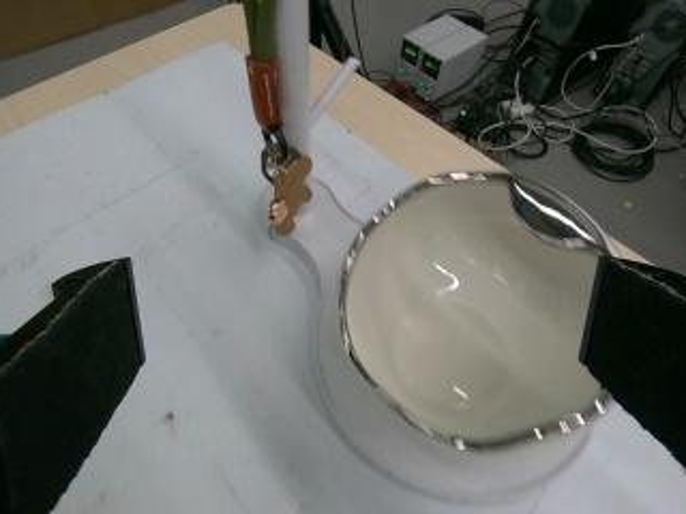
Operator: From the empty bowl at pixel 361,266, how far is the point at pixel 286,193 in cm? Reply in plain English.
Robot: A straight line from the empty bowl at pixel 361,266 to the point at pixel 286,193 would be 8.4cm long.
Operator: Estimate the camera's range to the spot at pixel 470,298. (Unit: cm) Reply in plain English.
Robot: The distance between the camera and the spot at pixel 470,298 comes out to 27.5cm.
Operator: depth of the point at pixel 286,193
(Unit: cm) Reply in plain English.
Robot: The camera sees the point at pixel 286,193 at a depth of 28.7cm.
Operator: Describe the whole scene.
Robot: Two black gripper fingers reach in from the left and right over a table with a white covering, where there is a silver-rimmed bowl. A white post stands nearby with a green and brown strap and a gold-coloured charm hanging by it. Behind the table, a box with green lit displays and a tangle of cables can be seen on the grey floor.
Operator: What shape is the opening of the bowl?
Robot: It is roughly round, with a slightly wavy rim.
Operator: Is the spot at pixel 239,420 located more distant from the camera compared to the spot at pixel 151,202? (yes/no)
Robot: No.
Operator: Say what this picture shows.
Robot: A pale bowl with a shiny silver rim sits on a white-covered table between two dark gripper fingers, near a white stand with a keychain-like item hanging from it.
